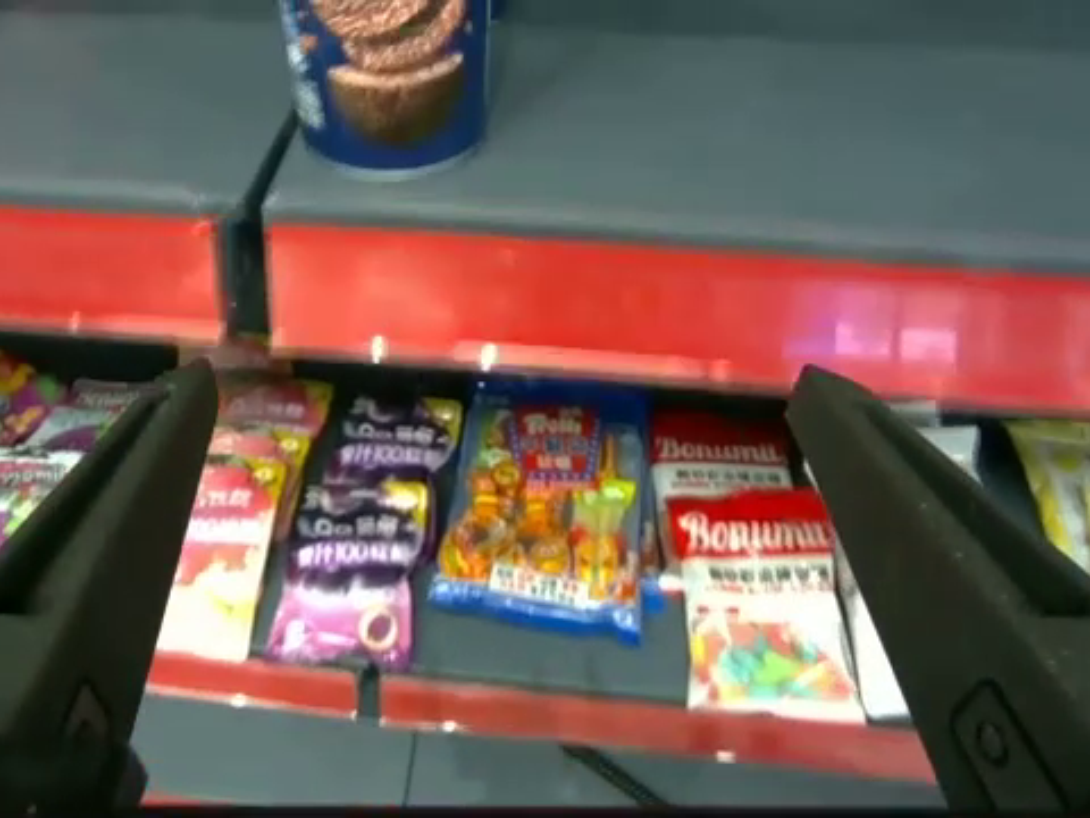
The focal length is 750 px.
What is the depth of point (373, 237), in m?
0.232
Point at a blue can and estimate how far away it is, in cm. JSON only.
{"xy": [387, 82], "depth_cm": 22.2}
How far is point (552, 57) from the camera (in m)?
0.300
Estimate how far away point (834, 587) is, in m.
0.564
